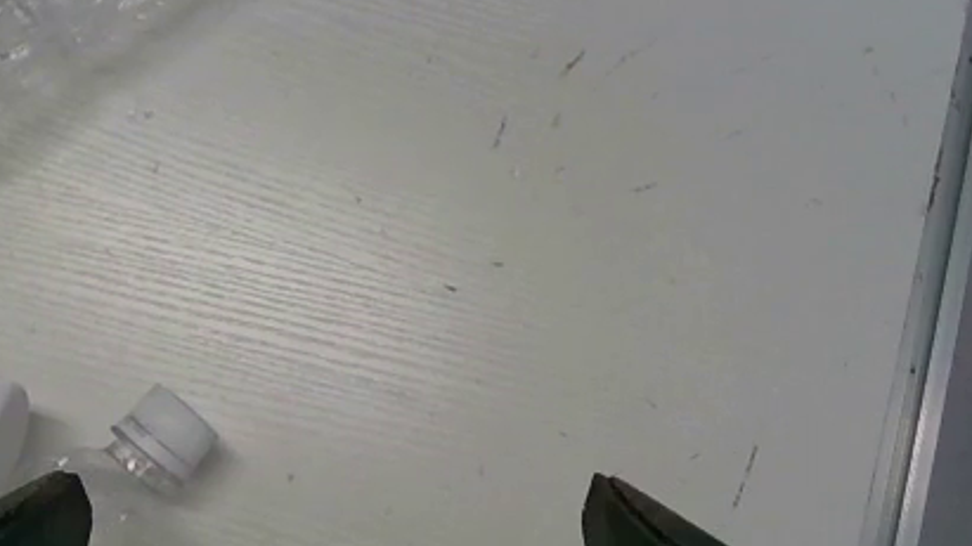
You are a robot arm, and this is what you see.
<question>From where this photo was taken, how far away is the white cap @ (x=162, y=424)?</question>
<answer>About 317 mm</answer>
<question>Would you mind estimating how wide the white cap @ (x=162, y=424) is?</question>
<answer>About 30 mm</answer>
